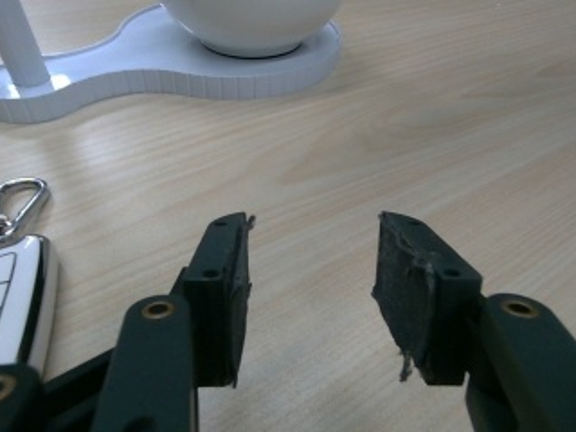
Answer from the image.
**Question:** Check whether the distance from the camera to the surface at (69, 27) exceeds 20 centimetres. Reply YES or NO.
**Answer:** YES

**Question:** i need the depth for the surface at (4, 110)
Report lengths in centimetres. A rough figure will do.
**Answer:** From where the picture was taken, the surface at (4, 110) is about 22 centimetres away.

**Question:** Depth of the surface at (90, 33) from the viewer? Report lengths in centimetres. A rough figure will do.
**Answer:** The estimated depth of the surface at (90, 33) from the camera is 32 centimetres.

**Question:** Estimate depth: the surface at (272, 294). Report lengths in centimetres. A rough figure will do.
**Answer:** Measured from the camera, the surface at (272, 294) is 15 centimetres away.

**Question:** Depth check: which is nearer the camera, the surface at (238, 407) or the surface at (188, 227)?
**Answer:** Of the two, the surface at (238, 407) and the surface at (188, 227), the one nearest the camera is the surface at (238, 407).

**Question:** What's the spatial distance between the surface at (90, 33) and the surface at (238, 407)? Report lengths in centimetres. A rough figure will do.
**Answer:** Between the surface at (90, 33) and the surface at (238, 407), the distance is 32 centimetres.

**Question:** What depth does the camera see the surface at (301, 121) at? Report lengths in centimetres. A rough figure will do.
**Answer:** The surface at (301, 121) is at a depth of 24 centimetres.

